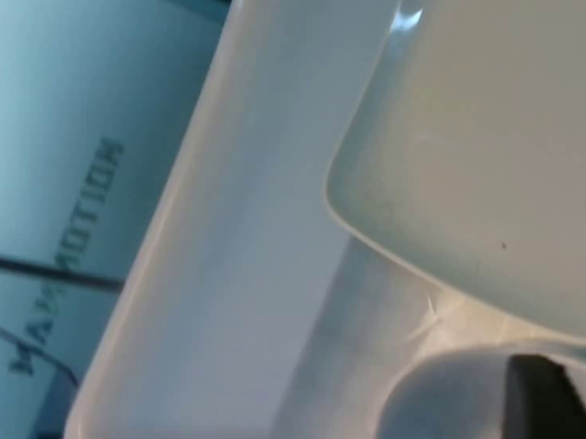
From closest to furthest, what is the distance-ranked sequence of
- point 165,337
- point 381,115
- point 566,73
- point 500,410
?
point 500,410 < point 566,73 < point 381,115 < point 165,337

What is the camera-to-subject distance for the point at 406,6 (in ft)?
1.30

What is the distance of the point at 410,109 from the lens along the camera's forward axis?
1.233 ft

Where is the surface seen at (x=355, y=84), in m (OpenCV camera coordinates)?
(0.043, -0.093, 0.492)

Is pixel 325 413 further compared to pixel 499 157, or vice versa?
pixel 325 413

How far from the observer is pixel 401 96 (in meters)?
0.38

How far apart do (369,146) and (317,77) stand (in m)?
0.11

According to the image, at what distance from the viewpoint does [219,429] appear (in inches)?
20.08

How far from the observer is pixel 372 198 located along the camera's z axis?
14.38 inches

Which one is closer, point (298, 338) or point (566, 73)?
point (566, 73)

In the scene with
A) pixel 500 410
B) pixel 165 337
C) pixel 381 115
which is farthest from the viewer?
pixel 165 337

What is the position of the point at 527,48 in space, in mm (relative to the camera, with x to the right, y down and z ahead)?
(109, -80, 328)

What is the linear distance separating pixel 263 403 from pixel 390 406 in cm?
26.5

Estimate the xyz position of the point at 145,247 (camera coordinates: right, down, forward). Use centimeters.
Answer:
(-9.2, 1.7, 45.9)

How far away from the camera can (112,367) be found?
46.2 centimetres

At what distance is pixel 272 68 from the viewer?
1.509 ft

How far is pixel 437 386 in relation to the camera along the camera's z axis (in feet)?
0.83

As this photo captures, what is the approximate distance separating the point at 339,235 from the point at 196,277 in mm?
99

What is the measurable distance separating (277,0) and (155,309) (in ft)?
0.69

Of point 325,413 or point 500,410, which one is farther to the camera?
point 325,413

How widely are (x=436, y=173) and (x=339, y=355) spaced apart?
0.17m

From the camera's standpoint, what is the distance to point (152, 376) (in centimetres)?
47.8
